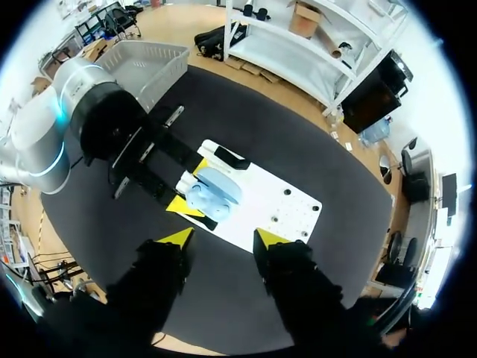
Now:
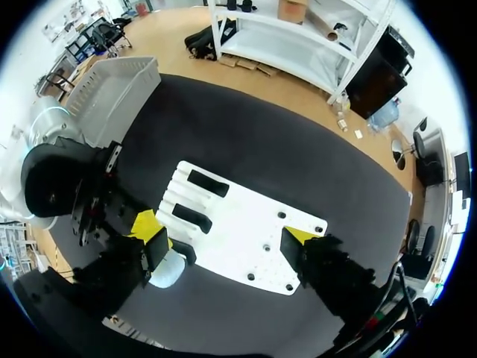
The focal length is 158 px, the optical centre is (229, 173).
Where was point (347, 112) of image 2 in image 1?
[340, 125]
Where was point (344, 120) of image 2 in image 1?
[336, 132]
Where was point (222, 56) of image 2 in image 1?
[229, 58]
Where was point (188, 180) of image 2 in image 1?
[215, 154]
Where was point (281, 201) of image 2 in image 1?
[287, 182]
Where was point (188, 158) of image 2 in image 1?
[211, 138]
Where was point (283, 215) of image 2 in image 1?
[288, 192]
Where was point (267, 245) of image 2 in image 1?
[275, 216]
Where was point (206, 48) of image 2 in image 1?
[214, 48]
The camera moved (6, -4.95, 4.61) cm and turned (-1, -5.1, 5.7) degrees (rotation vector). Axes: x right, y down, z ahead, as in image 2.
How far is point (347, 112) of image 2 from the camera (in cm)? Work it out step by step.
Same point in image 1: (340, 125)
Lens distortion: too large to triangulate
Depth ≈ 105.1 cm
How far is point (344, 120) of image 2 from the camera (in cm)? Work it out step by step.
Same point in image 1: (336, 132)
Lens distortion: too large to triangulate
Depth ≈ 104.4 cm
